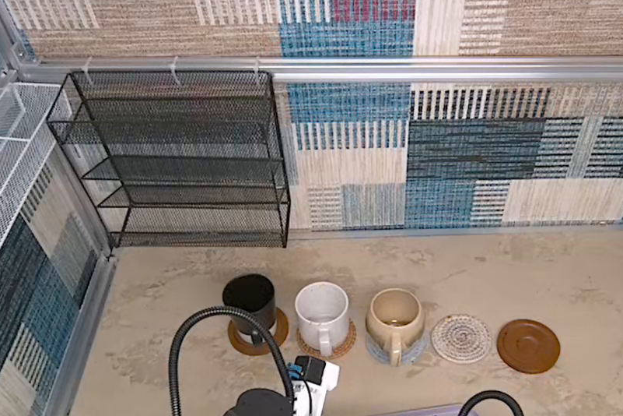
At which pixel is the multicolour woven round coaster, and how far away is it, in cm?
(458, 338), 105.5 cm
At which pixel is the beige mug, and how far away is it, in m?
(395, 315), 1.036 m
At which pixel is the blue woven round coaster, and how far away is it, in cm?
(410, 354), 103.6 cm
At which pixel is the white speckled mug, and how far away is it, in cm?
(321, 309), 103.9 cm
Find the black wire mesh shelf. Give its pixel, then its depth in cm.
(160, 157), 111.4 cm
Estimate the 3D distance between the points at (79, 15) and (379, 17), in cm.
45.6
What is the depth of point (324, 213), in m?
1.23
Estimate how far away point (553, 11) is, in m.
0.91
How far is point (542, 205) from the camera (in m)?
1.23
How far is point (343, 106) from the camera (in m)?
1.04
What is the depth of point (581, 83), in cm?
101.9
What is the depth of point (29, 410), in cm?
99.3
